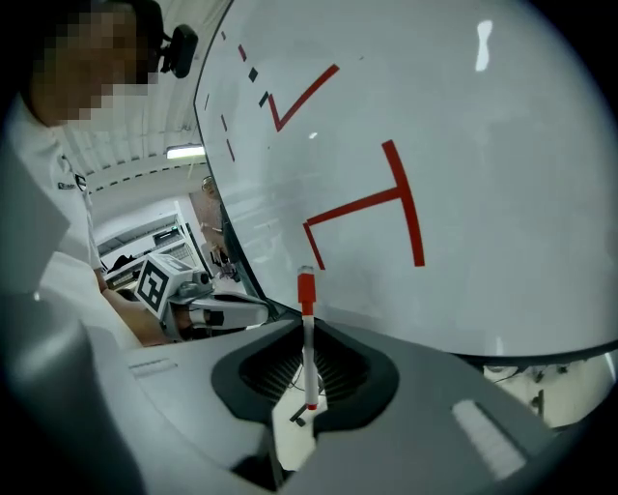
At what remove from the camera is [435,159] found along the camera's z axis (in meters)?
0.084

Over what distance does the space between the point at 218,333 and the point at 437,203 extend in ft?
1.031

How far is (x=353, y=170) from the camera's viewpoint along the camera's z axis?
0.137 meters

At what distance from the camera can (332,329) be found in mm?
92

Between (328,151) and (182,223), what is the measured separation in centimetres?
237.6

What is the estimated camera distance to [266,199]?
10.37 inches

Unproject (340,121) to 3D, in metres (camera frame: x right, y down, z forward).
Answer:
(0.031, -0.129, 0.120)

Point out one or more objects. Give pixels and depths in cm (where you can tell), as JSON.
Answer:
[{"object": "red cap", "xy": [307, 290], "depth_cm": 12.4}, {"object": "slim white whiteboard marker", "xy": [309, 353], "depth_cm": 10.5}, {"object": "large glossy whiteboard", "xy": [463, 193]}]

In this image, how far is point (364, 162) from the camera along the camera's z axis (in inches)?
4.97

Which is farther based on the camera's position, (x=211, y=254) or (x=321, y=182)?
(x=211, y=254)

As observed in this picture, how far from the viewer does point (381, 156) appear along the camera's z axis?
113 millimetres

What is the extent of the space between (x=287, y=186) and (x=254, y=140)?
11.8cm

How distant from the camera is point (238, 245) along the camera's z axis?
1.626ft

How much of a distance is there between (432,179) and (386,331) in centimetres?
21.2

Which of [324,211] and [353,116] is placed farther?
[324,211]

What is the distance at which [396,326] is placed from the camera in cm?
17.7

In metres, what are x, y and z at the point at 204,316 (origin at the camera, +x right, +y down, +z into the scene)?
(-0.136, 0.089, 0.153)

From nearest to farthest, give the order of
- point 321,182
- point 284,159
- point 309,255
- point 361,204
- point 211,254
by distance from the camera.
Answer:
point 361,204 < point 321,182 < point 284,159 < point 309,255 < point 211,254
